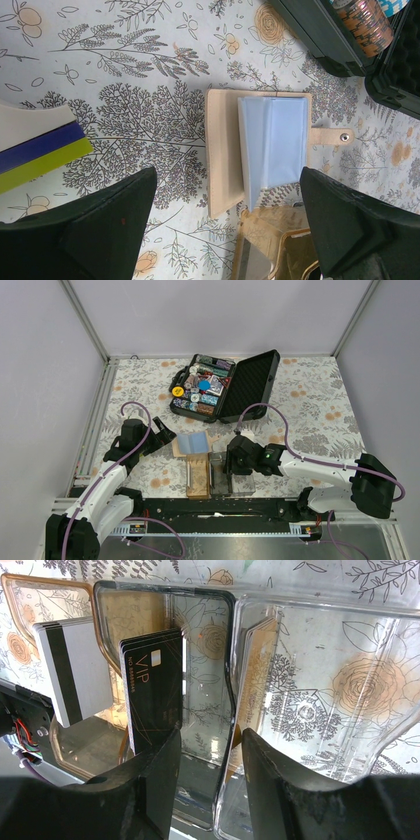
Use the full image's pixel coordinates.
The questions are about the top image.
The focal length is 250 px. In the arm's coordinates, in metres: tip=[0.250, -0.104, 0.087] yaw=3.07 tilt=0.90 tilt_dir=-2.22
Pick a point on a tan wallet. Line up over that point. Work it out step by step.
Tan wallet: pixel (259, 145)
Where the gripper would land: (177, 152)
Offset right in the picture ≈ 0.074 m
Offset up in the picture ≈ 0.002 m
Picture right, in the arm's axes = (cos(yaw), sin(yaw)) = (cos(3.07), sin(3.07)) = (-0.997, 0.072)
Picture up, in the arm's axes = (-sin(yaw), cos(yaw)) = (-0.072, -0.997)
Move = offset right × picture right + offset up × picture up = 0.074 × (-0.997, 0.072) + 0.002 × (-0.072, -0.997) = (-0.074, 0.003) m
New position = tip + move = (0.250, -0.104) + (-0.074, 0.003) = (0.176, -0.101) m
Length of the move = √((-0.074)² + 0.003²) = 0.074 m
Lined up already (within 0.02 m)? 0.074 ≥ 0.02, so no
